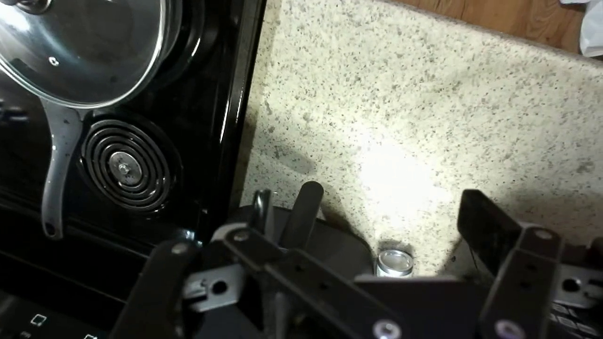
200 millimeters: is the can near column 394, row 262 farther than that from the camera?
yes
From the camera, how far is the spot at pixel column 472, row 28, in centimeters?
38.6 centimeters
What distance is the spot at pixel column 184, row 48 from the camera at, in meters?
0.421 meters
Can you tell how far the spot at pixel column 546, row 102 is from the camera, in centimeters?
39.2 centimeters
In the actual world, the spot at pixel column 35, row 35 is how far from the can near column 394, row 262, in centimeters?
55.8 centimeters
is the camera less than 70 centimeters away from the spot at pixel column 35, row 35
yes
